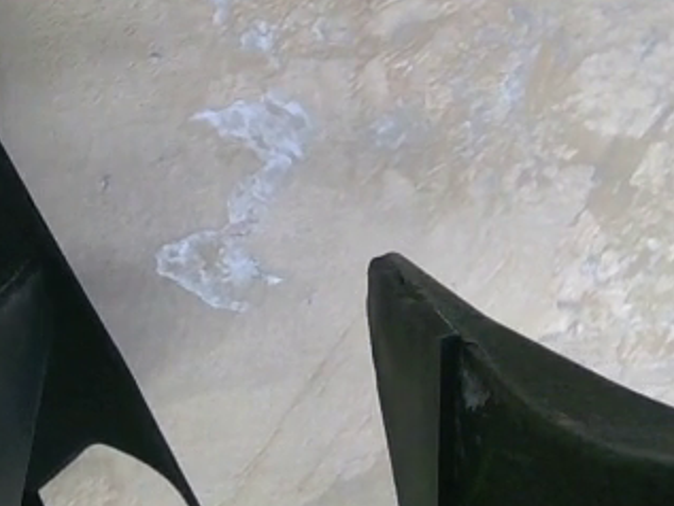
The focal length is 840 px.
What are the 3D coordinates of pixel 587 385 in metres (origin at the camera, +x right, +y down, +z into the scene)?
(0.026, 0.014, 0.094)

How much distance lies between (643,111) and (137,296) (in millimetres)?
175

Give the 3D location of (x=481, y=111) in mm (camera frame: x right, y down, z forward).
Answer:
(41, -41, 245)

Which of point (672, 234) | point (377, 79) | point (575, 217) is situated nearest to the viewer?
point (377, 79)

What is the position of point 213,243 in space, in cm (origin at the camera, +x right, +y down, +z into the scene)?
(-3.2, -0.3, 21.5)

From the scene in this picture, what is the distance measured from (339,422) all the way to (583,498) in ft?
0.652

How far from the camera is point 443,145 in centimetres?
24.2

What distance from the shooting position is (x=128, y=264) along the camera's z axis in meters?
0.204

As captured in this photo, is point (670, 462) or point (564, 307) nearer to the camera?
point (670, 462)

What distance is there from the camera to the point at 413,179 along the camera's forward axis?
242mm

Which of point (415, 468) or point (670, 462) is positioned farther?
point (415, 468)

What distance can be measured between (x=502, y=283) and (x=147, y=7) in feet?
0.492

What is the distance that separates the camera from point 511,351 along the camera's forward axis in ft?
0.338

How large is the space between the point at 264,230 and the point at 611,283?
0.143 m

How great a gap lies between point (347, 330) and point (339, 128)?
0.063 m

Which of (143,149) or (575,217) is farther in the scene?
(575,217)

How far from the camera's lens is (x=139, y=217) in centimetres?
20.1

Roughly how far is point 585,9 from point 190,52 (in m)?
0.125

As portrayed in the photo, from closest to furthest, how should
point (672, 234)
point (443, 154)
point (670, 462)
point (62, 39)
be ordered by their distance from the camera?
point (670, 462) → point (62, 39) → point (443, 154) → point (672, 234)

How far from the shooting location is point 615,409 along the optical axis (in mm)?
87

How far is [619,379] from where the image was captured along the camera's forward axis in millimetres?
332

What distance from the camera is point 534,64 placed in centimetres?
24.9

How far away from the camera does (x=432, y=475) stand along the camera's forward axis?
0.115 metres
